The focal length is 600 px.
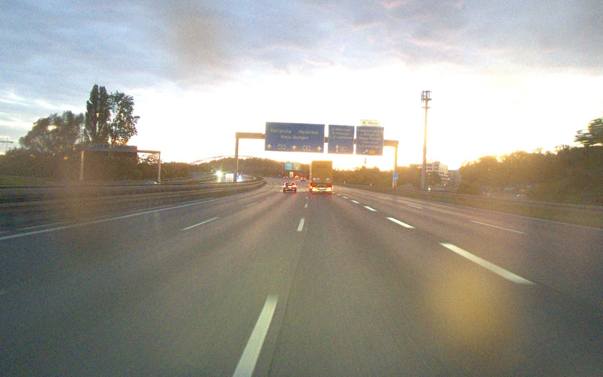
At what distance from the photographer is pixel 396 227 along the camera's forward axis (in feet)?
66.9

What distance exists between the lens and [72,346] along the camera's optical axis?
5576 mm

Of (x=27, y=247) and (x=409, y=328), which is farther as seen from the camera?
(x=27, y=247)

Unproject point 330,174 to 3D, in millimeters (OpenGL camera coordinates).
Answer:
(3499, 1610, -71396)

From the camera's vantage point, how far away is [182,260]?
38.7ft

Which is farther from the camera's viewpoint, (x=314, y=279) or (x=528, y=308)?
(x=314, y=279)

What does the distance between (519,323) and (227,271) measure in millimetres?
5377

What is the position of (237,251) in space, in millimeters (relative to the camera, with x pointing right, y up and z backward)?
(-1428, -1341, -13430)

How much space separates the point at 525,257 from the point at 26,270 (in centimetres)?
965

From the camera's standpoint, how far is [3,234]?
55.8ft

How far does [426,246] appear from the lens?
14.7 meters

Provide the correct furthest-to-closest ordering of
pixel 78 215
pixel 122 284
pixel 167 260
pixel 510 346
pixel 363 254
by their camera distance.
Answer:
1. pixel 78 215
2. pixel 363 254
3. pixel 167 260
4. pixel 122 284
5. pixel 510 346

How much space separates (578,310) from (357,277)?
3477 mm

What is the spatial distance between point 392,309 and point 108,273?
16.9ft

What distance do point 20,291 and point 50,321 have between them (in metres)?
2.10

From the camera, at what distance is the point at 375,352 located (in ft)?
17.8

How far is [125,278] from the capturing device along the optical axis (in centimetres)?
953

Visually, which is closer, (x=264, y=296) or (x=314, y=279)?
(x=264, y=296)

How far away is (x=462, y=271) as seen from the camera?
1053cm

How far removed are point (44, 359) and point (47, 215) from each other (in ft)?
60.8

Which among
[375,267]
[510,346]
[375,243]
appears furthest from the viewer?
[375,243]

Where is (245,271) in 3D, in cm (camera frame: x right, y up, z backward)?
(-96, -136, -1032)

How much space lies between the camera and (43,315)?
687cm
